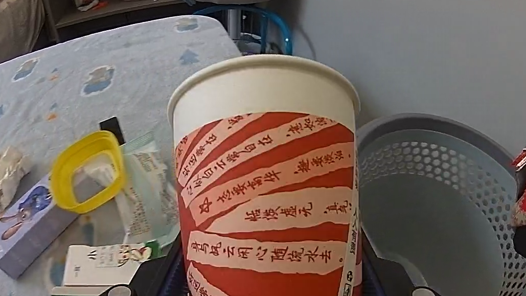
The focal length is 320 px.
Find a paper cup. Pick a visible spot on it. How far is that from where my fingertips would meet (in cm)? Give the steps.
Where the fingertips would meet: at (270, 244), depth ≈ 13.1 cm
Paper cup: at (262, 128), depth ≈ 8.4 cm
Ahead = object depth - fingertip depth = 8.4 - 13.1 = -4.7 cm
Right of the fingertips ≈ -0.2 cm
Down from the fingertips ≈ -4.4 cm
Straight-line distance = √(ahead² + right² + down²) = √((-4.7)² + (-0.2)² + (-4.4)²) = 6.4 cm
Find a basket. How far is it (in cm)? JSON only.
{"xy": [438, 185], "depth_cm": 39.4}
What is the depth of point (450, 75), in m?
0.44
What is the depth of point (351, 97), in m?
0.10
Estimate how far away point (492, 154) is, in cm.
32.4
